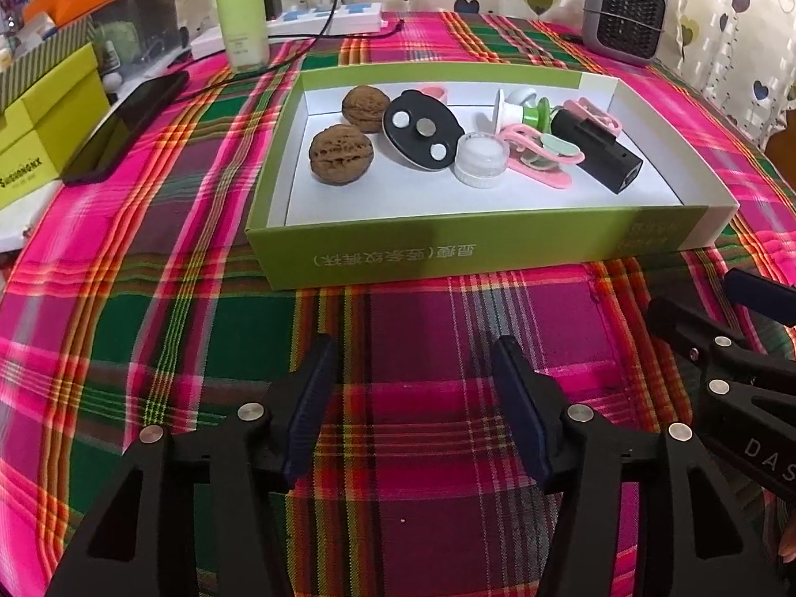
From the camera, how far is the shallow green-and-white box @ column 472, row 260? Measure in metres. 0.136 metres
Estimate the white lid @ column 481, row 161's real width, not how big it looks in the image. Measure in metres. 0.026 metres
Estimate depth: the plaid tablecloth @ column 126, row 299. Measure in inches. 5.2 inches
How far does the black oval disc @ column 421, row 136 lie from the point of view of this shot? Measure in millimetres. 178 millimetres
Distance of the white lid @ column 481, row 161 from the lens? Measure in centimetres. 16.8 centimetres
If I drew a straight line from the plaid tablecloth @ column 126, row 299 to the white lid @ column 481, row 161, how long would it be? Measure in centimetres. 19.1 centimetres
